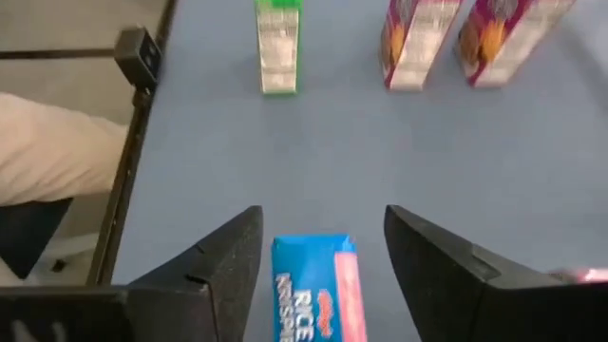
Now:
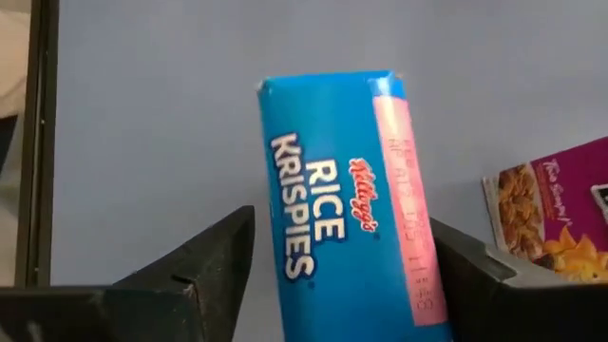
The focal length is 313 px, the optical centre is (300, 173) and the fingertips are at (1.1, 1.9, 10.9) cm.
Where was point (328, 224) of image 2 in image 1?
[303, 331]
